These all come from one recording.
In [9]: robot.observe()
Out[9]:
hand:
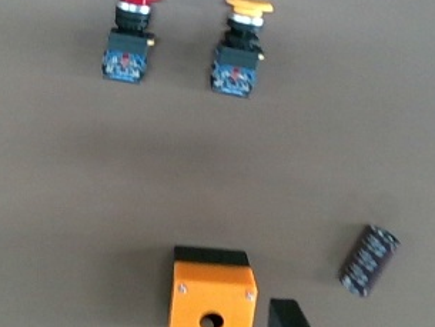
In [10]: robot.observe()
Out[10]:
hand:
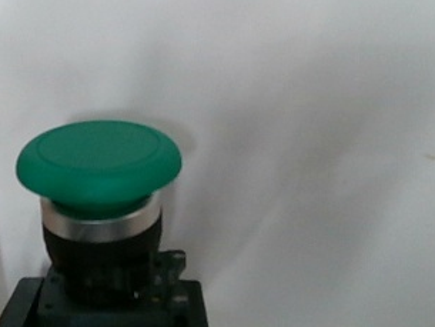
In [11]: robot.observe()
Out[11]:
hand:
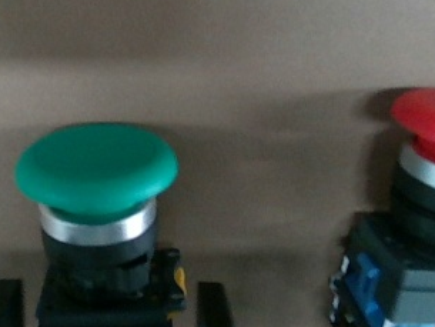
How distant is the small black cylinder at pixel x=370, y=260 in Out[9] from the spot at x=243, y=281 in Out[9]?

Approx. 12.5 centimeters.

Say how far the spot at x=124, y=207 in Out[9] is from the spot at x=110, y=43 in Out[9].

Approx. 16.3 centimeters.

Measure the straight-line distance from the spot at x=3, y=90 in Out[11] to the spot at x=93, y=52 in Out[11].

Approx. 2.6 centimeters.

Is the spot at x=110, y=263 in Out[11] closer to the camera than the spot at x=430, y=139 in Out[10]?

Yes.

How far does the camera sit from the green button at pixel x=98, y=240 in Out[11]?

Approx. 12.9 centimeters.

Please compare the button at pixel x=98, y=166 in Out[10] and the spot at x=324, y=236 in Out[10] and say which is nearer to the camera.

The button at pixel x=98, y=166 in Out[10].

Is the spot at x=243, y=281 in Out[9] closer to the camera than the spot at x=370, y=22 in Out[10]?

No.

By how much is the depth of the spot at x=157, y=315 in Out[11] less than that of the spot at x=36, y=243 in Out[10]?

5.2 centimeters.

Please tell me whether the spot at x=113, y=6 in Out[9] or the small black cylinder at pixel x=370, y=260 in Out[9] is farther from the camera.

The small black cylinder at pixel x=370, y=260 in Out[9].

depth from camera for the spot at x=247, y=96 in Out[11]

Approx. 15.0 centimeters.

